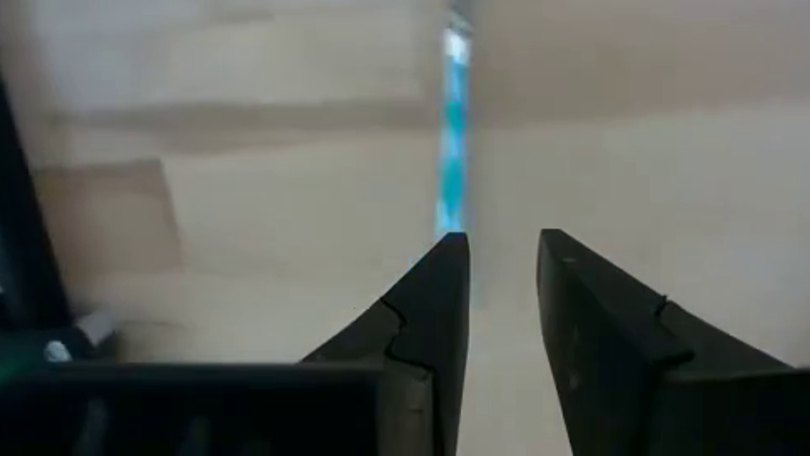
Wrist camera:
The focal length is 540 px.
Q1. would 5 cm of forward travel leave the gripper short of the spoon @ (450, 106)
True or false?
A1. True

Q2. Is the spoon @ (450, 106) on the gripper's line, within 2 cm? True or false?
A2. True

